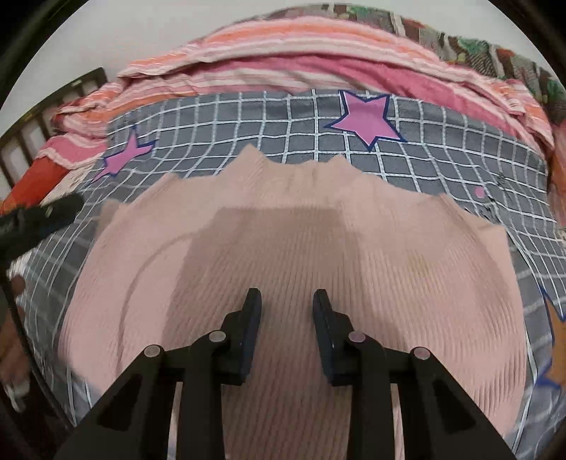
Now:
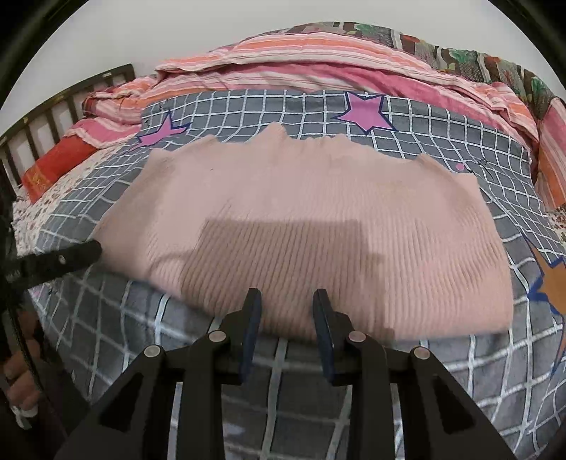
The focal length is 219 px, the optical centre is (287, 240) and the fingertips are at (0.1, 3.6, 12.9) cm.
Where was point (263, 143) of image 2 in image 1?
[239, 176]
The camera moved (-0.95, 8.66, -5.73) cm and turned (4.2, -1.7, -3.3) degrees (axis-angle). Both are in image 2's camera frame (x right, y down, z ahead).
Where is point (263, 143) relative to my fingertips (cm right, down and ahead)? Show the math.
Same point in image 1: (239, 176)
Lens distortion: too large to triangulate
Depth by eye ≈ 26.3 cm
Right of the camera ≈ -3.0 cm
Down from the camera ≈ -12.7 cm
Offset = (right, down, depth) - fingertips = (-3.0, -12.7, 26.3) - (0.1, 3.6, 12.9) = (-3.1, -16.3, 13.4) cm
Would the fingertips close on that exact spot? no
